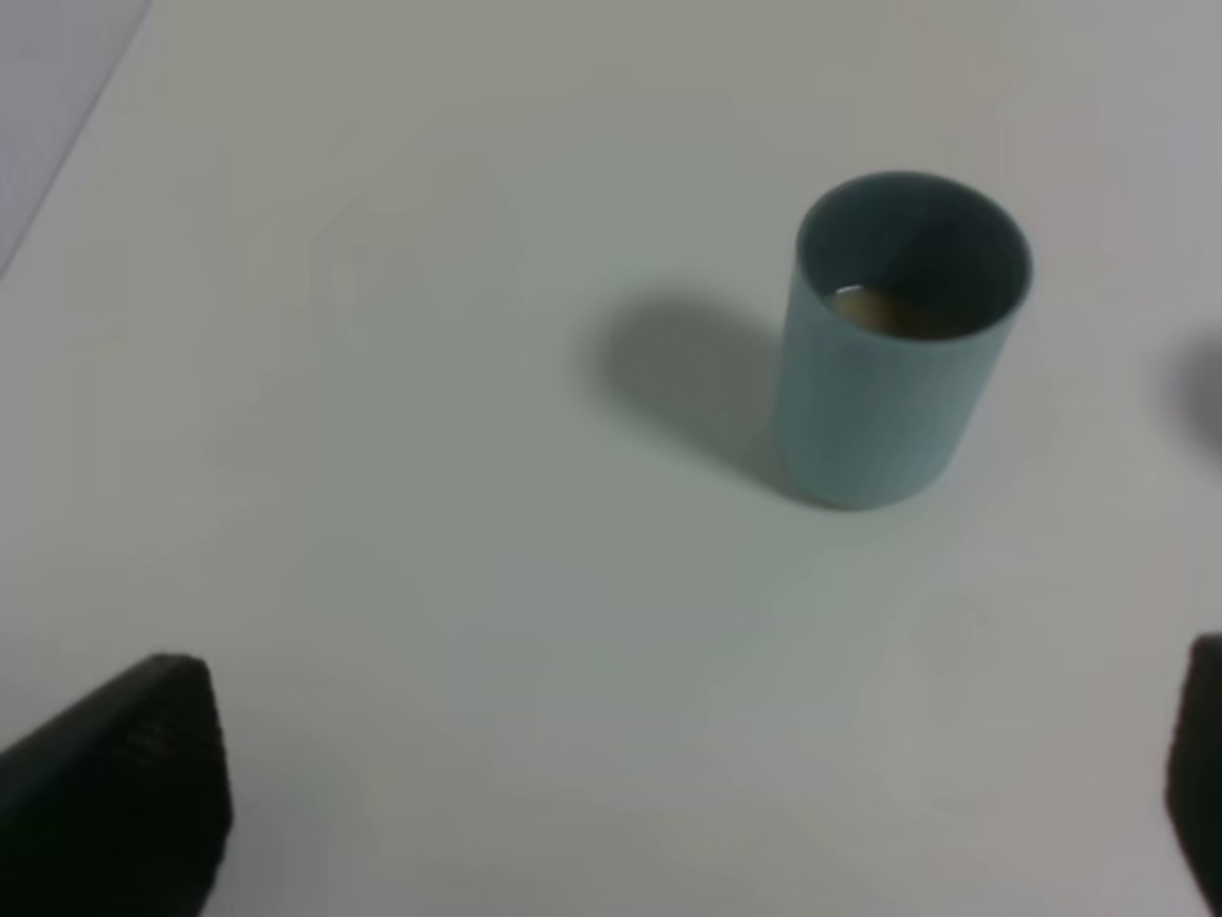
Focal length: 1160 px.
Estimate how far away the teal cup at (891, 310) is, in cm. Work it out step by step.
True size ≈ 11.0 cm
Endpoints: (808, 495), (950, 179)
Apparent size = √((950 − 808)² + (495 − 179)²) = 346 px
Distance = focal length × true size / apparent size = 1160 × 11.0 / 346 = 36.9 cm
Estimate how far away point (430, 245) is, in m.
0.473
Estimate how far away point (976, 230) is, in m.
0.350
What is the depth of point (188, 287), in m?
0.459
